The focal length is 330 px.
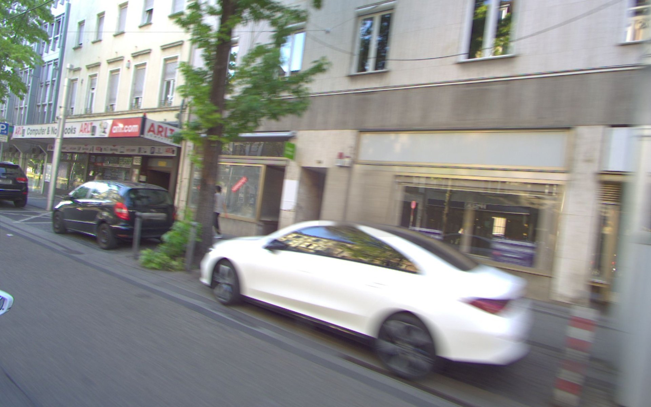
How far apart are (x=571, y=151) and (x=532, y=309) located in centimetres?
345

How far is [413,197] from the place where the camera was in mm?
15533

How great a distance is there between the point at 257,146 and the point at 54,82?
1999 cm

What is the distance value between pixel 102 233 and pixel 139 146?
974 cm

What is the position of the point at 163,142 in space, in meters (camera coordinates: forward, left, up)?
(13.85, 6.77, 2.79)

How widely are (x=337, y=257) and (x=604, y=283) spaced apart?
6.30m

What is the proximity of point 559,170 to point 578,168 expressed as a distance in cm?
34

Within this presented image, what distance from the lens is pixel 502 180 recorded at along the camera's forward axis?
313 inches

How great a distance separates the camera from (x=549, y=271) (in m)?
7.33

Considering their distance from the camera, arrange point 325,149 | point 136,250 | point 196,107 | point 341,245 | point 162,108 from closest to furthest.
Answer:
point 341,245 < point 196,107 < point 136,250 < point 325,149 < point 162,108

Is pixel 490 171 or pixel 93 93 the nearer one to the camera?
pixel 490 171

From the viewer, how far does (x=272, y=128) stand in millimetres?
11926

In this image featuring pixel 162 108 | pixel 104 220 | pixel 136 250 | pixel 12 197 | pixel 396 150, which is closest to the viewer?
pixel 136 250

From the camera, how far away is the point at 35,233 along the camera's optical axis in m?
9.20

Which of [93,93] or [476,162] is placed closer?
[476,162]

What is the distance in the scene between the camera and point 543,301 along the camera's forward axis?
7.38 m

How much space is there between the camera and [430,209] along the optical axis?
55.6ft

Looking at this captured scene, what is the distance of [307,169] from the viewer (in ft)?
37.4

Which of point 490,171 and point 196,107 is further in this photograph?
point 490,171

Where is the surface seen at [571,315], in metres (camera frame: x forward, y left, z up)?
(6.54, -4.79, -1.94)

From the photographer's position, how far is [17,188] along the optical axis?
13.3 metres

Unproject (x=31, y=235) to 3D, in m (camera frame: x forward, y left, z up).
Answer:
(8.71, 7.69, -0.57)

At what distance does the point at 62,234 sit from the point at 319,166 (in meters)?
7.49
